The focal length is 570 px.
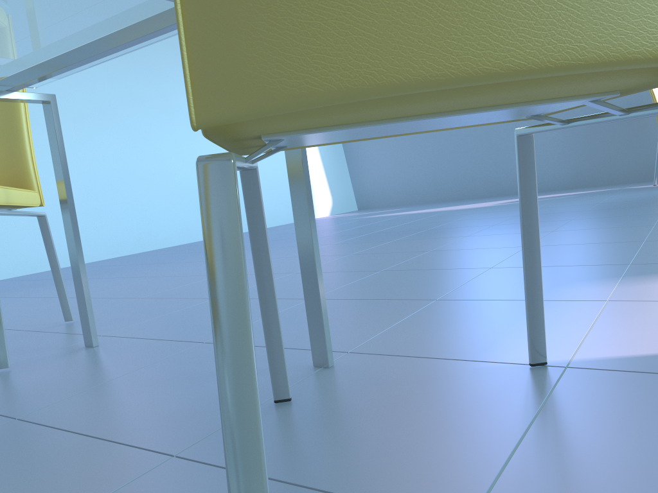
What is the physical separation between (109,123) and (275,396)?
137 inches

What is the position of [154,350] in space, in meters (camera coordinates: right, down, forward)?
(-0.36, 0.21, 1.17)

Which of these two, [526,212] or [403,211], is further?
[403,211]

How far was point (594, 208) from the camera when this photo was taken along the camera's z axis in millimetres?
2978

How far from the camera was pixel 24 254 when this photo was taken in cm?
333

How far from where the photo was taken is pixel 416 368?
85 cm

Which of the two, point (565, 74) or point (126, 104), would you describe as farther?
point (126, 104)

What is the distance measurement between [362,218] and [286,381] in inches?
151

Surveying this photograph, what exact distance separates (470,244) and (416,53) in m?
1.90

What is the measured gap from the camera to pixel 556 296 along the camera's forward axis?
118 cm

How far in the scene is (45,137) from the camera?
11.3 ft

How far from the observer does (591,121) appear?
54 cm

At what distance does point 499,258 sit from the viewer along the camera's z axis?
69.5 inches

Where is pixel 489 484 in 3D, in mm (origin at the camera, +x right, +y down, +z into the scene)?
(146, 216, 516)

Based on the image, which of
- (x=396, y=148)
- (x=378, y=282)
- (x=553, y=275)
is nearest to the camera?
(x=553, y=275)

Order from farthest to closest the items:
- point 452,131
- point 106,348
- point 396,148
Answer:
point 396,148 → point 452,131 → point 106,348

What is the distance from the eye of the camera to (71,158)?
358cm

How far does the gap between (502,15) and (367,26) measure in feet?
0.26

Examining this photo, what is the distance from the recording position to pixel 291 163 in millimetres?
883

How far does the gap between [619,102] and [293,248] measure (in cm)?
326

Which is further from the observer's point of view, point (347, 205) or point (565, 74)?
point (347, 205)

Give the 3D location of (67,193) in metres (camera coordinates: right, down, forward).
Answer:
(-0.56, -0.11, 1.23)

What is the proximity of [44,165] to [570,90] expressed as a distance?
3.60 meters
